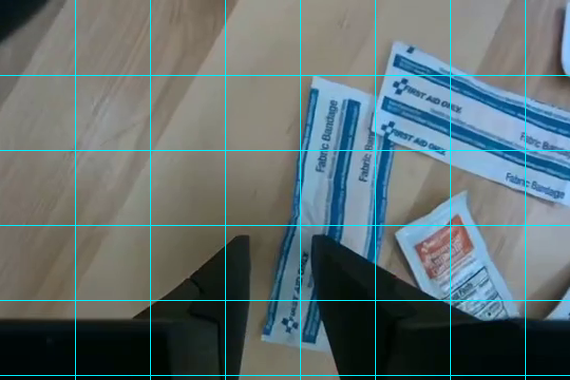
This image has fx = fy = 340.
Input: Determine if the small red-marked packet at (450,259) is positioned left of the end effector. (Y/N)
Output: N
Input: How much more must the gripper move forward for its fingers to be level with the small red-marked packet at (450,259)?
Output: approximately 1.2 centimetres
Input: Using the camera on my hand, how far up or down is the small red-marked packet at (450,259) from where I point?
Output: down by 0.9 centimetres
